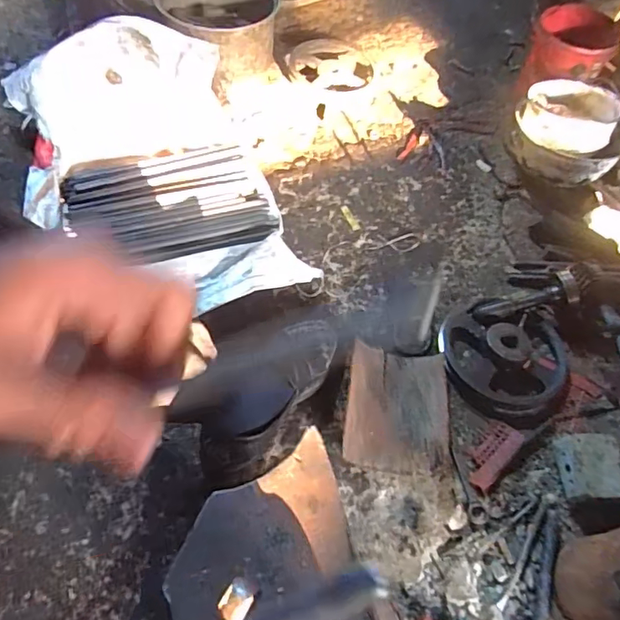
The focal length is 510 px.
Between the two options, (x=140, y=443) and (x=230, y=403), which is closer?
(x=140, y=443)

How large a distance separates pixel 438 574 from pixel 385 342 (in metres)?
0.33

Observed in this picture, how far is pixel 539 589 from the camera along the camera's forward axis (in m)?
0.62

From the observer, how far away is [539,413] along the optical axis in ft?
2.44

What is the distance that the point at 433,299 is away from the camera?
2.794 feet

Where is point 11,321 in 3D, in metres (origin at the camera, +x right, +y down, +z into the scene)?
(-0.105, 0.004, 0.178)

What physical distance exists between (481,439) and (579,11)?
0.93 m

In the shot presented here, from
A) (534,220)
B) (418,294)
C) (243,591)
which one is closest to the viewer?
(243,591)

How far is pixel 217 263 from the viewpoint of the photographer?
0.84 meters

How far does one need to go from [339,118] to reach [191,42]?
31.9cm

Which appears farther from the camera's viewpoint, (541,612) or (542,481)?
(542,481)

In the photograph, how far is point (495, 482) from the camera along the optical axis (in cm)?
69.5

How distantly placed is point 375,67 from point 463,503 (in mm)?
930

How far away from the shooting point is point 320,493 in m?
0.44

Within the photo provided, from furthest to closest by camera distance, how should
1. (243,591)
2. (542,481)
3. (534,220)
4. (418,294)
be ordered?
(534,220) > (418,294) > (542,481) > (243,591)

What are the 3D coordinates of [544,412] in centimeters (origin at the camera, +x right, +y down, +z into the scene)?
(34.6, 15.2, 74.3)

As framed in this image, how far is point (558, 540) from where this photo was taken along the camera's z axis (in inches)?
26.00

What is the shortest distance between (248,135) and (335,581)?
33.76 inches

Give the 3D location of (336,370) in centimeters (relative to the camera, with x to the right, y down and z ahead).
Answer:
(4.0, 9.1, 76.2)

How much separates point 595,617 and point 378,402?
353mm

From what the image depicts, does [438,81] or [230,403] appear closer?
[230,403]

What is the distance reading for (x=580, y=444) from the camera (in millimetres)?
684

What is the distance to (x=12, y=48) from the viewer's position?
1.12 metres
